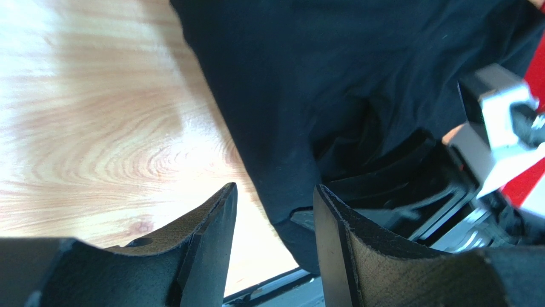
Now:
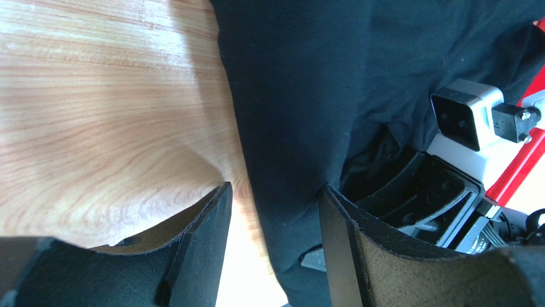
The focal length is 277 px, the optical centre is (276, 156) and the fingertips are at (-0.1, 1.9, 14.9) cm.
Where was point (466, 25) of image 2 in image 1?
[440, 4]
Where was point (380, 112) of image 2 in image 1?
[359, 87]
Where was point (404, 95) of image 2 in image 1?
[381, 71]
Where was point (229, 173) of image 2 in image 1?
[220, 139]
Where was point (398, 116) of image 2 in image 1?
[377, 90]
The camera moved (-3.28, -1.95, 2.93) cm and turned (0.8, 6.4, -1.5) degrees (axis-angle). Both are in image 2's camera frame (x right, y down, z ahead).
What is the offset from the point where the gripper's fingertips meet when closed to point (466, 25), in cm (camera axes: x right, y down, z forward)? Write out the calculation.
In image 1: (440, 4)
Lens distortion: small
Without the rotation = (440, 4) rotated by (-0.8, -6.4, 1.5) degrees = (403, 21)
Disparity in x = 403 - 466 = -63 px
Pixels from centre = 403 - 276 = 127 px
Depth = (focal length × move right - pixels from centre × move ahead) / disparity = (277 × (-3.28) - 127 × 2.93) / (-63) = (-908.56 - 372.11) / (-63) = -1280.67 / (-63) = 20.3 cm
Right of the camera ≈ 14.1 cm
Down from the camera ≈ -9.7 cm
Offset = (right, down, depth) - fingertips = (14.1, -9.7, 20.3) - (-0.1, 1.9, 14.9) = (14.2, -11.6, 5.4) cm
Between the fingers? no
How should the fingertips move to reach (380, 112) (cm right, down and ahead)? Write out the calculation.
In image 1: (359, 87)
Lens distortion: small
Without the rotation = (359, 87) rotated by (-0.8, -6.4, 1.5) degrees = (328, 95)
Disparity in x = 328 - 380 = -52 px
Pixels from centre = 328 - 276 = 52 px
Depth = (focal length × move right - pixels from centre × move ahead) / disparity = (277 × (-3.28) - 52 × 2.93) / (-52) = (-908.56 - 152.36) / (-52) = -1060.92 / (-52) = 20.4 cm
Right of the camera = (x - centre x) × depth / focal length = (380 - 276) × 20.4 / 277 = 7.7 cm
Down from the camera = (y - centre y) × depth / focal length = (112 - 156) × 20.4 / 277 = -3.2 cm
Offset = (right, down, depth) - fingertips = (7.7, -3.2, 20.4) - (-0.1, 1.9, 14.9) = (7.8, -5.1, 5.5) cm
Between the fingers? no
